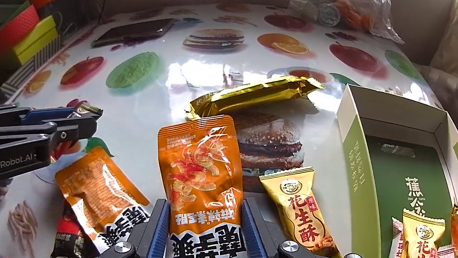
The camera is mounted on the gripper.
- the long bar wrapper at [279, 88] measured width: 0.020 metres
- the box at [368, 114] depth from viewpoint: 0.168 metres
